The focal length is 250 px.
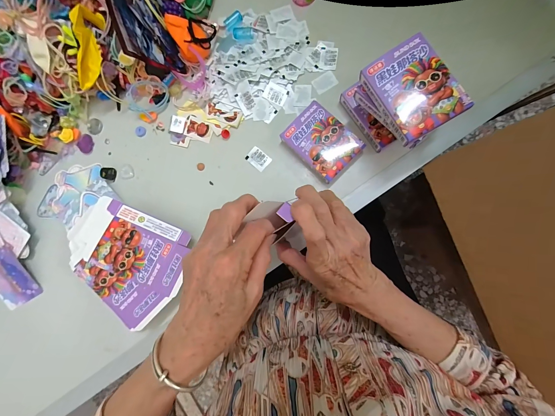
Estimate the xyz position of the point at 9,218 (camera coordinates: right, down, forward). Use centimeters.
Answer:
(-40.0, 1.6, 38.3)

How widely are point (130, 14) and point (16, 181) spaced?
12.72 inches

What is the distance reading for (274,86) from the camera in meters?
0.360

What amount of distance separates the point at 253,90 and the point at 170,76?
13.2cm

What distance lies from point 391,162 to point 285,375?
0.918 feet

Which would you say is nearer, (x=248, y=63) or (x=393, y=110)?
(x=393, y=110)

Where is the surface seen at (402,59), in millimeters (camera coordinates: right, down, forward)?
(125, -148, 252)

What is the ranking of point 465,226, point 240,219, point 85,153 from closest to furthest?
1. point 240,219
2. point 465,226
3. point 85,153

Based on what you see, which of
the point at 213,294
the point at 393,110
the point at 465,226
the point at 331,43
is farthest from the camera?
the point at 331,43

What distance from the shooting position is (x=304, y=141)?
331mm

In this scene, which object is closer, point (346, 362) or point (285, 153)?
point (346, 362)

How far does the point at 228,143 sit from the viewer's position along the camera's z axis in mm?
371

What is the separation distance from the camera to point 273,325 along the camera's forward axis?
0.355m

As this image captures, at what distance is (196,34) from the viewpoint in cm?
35.2

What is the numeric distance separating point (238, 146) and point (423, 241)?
811 mm

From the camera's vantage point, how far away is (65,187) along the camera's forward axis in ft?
1.319

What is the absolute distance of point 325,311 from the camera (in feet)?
1.136

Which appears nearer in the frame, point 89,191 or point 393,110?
point 393,110

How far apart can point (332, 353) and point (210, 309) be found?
15.4 centimetres

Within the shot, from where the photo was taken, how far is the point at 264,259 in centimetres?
23.2

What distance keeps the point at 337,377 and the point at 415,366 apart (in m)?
0.083

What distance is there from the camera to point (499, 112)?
31.6 cm

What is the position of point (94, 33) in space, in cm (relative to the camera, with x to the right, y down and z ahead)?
(-24.3, -23.1, 34.3)
